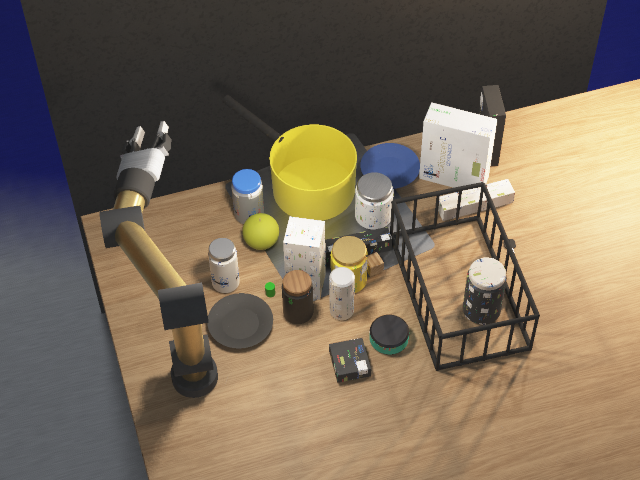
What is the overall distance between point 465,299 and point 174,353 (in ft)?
2.09

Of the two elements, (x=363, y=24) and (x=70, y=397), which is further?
(x=70, y=397)

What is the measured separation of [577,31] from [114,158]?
4.240 feet

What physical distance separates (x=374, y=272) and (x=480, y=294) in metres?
0.28

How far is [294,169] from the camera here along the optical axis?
10.151 ft

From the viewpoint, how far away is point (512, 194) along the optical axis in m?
3.01

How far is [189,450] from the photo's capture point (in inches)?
104.49

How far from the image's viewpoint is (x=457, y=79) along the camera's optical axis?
3531mm

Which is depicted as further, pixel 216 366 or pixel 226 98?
pixel 226 98

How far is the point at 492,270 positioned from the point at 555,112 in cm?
63.6

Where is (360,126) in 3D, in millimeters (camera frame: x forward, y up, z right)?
(3560, 311, 111)

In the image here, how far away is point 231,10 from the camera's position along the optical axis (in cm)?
308.3

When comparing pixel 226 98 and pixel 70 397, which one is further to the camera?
pixel 70 397

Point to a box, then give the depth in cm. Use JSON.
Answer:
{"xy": [350, 360], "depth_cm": 274.5}

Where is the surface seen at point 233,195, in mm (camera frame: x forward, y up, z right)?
(2936, 101, -195)

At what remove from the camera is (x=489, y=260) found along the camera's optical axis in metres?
2.75

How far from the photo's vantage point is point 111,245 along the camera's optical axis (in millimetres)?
2548

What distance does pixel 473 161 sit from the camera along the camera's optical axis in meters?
2.96
